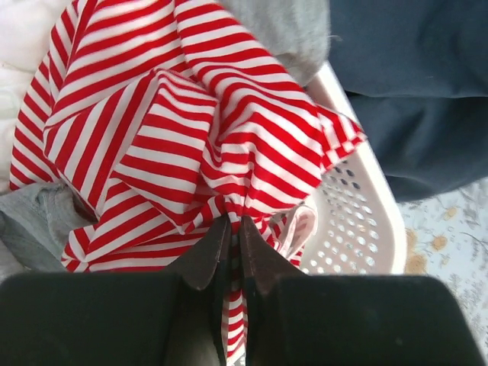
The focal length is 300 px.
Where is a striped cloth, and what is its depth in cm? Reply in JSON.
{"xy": [158, 108], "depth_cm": 13.9}
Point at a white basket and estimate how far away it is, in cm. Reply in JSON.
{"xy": [360, 238], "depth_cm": 24.6}
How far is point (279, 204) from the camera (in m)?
0.143
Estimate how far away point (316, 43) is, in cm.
15.9
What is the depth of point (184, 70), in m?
0.159
